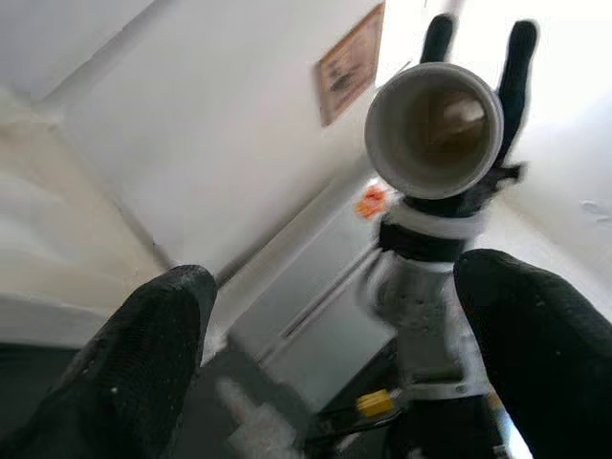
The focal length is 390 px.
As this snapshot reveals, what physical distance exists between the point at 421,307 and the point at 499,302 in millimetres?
191

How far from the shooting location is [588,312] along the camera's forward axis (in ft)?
0.228

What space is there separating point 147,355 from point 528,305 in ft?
0.222

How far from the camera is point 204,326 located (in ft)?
0.314

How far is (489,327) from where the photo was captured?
0.276 ft

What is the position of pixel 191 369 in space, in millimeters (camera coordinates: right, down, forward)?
(-26, 32, 88)

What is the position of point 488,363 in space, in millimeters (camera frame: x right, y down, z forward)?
(43, 32, 92)

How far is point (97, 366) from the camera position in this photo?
6.0 centimetres

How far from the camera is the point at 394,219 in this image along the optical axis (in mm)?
239

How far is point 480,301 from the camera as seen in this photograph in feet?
0.286

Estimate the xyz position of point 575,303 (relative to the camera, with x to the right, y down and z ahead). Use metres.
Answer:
(0.049, 0.014, 0.070)

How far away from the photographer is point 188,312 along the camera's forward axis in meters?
0.084

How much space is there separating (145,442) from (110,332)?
0.78 inches

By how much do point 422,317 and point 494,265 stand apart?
19.3cm

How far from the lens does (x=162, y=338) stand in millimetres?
71

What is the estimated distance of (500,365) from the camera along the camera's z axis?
0.272ft
